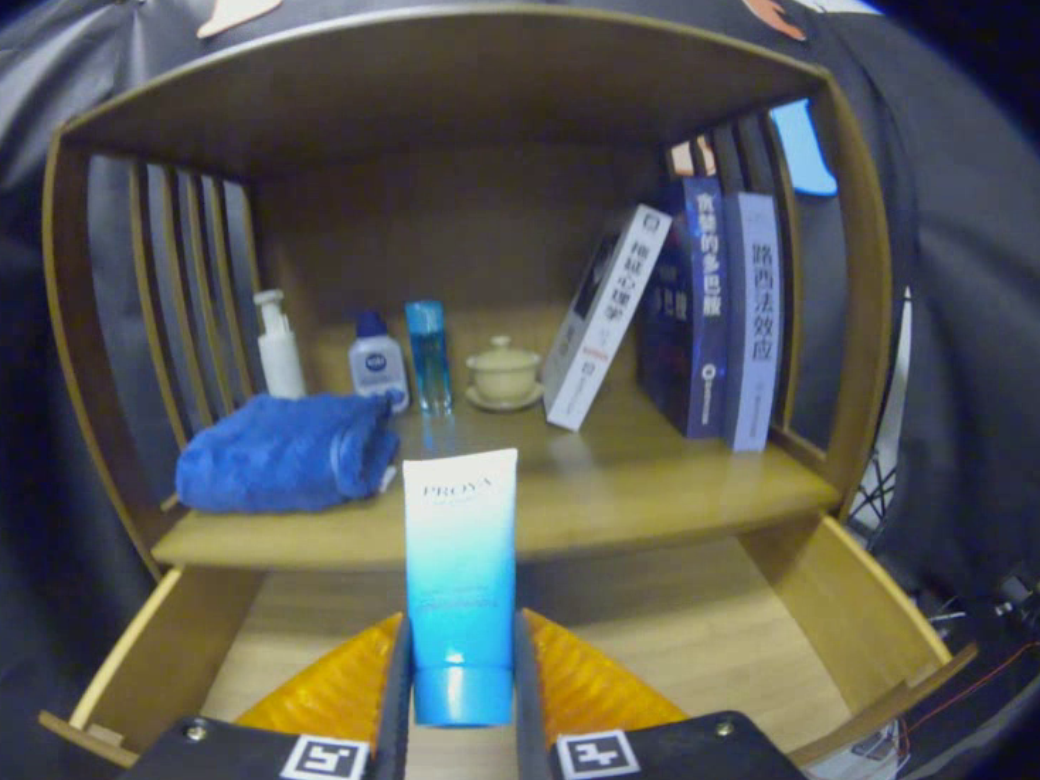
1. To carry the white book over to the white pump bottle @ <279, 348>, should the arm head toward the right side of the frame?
no
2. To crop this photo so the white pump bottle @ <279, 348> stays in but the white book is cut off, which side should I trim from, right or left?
right
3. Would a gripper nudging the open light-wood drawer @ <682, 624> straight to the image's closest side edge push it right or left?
right
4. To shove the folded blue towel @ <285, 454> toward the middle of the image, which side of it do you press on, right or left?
left
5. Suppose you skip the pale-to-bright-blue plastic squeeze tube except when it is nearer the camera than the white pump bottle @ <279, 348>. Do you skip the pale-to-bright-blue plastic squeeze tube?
no
